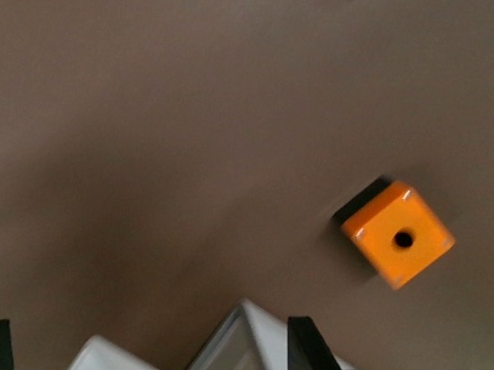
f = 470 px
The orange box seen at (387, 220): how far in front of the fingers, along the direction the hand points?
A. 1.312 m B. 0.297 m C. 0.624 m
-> B. 0.297 m
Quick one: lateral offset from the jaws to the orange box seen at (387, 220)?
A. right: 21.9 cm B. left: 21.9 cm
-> A. right: 21.9 cm
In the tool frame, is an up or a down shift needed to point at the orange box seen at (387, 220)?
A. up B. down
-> B. down
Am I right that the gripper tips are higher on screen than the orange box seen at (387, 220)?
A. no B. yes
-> A. no
